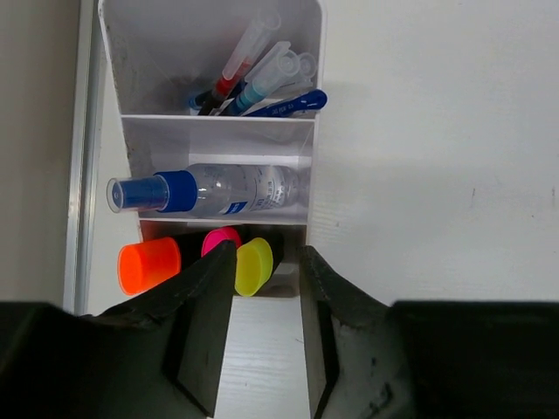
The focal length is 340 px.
1. How far is pixel (116, 132) located from pixel (355, 105) in inches? Answer in JSON.
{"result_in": 7.6}
2. What is the depth value of pixel (46, 230) in inches? Answer in JSON.
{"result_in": 11.9}
3. What's the camera depth reading for pixel (421, 74) in inches? Answer in JSON.
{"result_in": 10.7}
4. How far from pixel (46, 230) is pixel (178, 271) in inches? Answer in JSON.
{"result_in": 7.2}
5. Less than 20 inches from the camera: is that where pixel (178, 271) is? Answer in JSON.
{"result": true}
6. Camera-to-pixel (116, 132) range in inches? Answer in JSON.
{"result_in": 10.8}
